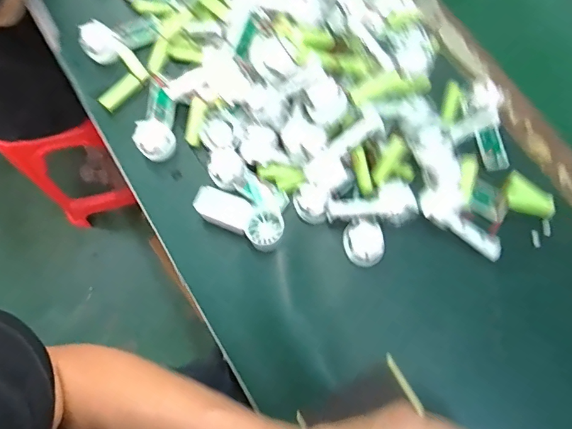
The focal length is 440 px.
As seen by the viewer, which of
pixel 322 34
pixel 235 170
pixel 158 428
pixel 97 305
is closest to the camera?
pixel 158 428

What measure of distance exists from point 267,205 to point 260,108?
0.105 meters

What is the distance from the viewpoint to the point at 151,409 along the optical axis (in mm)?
351

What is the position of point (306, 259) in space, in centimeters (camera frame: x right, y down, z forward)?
(2.3, 5.1, 49.3)

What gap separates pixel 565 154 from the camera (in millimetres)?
480

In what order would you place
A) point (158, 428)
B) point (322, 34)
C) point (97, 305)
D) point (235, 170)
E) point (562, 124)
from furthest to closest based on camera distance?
point (97, 305) > point (562, 124) > point (235, 170) > point (322, 34) > point (158, 428)

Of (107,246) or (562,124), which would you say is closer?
(562,124)

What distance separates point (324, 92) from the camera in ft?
1.386

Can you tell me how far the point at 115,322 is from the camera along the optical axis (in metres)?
1.266

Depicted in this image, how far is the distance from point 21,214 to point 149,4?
3.417 feet

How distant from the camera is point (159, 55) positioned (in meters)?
0.537

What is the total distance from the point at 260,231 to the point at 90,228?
97.9 cm

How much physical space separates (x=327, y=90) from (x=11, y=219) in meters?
1.277

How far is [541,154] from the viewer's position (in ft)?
1.602

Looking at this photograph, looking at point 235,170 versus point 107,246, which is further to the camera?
point 107,246

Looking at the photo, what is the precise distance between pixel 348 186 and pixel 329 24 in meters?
0.166

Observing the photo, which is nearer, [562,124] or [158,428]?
[158,428]

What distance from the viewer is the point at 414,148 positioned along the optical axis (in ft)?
1.478

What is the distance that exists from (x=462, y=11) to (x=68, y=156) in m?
1.255

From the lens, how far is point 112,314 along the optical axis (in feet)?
4.161

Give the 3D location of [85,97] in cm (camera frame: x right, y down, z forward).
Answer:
(-24.5, -14.3, 53.5)

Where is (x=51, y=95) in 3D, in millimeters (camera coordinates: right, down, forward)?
(-388, -197, 724)

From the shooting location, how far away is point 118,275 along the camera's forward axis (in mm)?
1277
